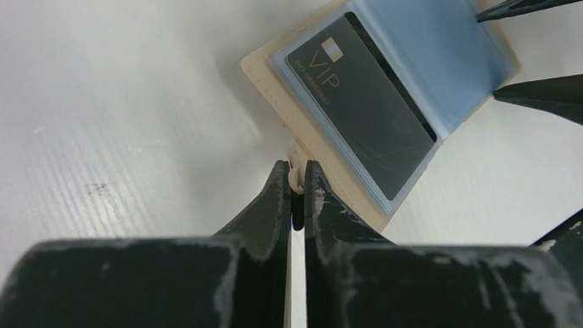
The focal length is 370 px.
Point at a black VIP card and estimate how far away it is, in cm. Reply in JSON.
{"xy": [342, 69], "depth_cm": 18.3}
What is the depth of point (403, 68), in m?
0.200
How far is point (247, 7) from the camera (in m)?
0.187
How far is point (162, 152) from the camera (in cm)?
17.2
